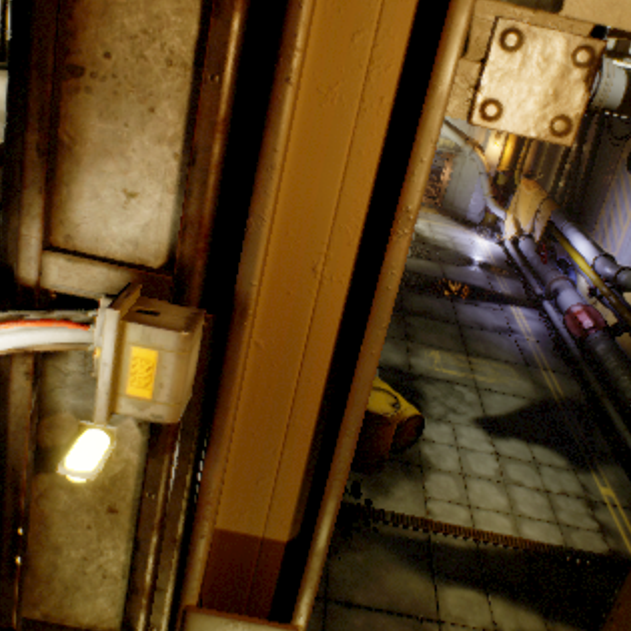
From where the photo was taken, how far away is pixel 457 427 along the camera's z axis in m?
12.7

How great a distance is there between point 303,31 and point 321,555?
1.84 metres

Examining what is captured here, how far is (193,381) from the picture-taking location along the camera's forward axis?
222cm

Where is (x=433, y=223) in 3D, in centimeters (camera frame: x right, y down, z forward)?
(467, -372, 2463)

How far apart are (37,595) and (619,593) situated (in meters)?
2.36

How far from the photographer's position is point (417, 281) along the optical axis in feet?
62.2

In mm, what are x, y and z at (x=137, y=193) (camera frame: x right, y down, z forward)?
(-554, -394, 2003)

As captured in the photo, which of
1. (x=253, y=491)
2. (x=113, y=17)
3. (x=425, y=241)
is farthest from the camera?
(x=425, y=241)

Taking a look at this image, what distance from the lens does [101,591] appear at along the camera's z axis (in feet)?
9.06

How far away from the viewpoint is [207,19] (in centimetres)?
175

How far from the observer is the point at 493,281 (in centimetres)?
2024

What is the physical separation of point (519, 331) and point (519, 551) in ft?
26.6

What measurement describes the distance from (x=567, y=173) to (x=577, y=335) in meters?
8.49

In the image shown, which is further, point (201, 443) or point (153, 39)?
point (201, 443)

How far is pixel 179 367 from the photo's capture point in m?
2.01

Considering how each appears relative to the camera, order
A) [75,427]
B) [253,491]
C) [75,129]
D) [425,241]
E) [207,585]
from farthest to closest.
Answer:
[425,241]
[207,585]
[253,491]
[75,427]
[75,129]

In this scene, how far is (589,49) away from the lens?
2349 millimetres

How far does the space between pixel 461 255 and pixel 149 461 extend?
20.5m

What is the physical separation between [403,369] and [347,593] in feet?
19.9

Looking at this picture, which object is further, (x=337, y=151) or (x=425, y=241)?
(x=425, y=241)

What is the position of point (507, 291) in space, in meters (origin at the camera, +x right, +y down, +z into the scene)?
(6.01, -0.85, 19.71)

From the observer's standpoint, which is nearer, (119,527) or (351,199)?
(351,199)

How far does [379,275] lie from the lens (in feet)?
6.50
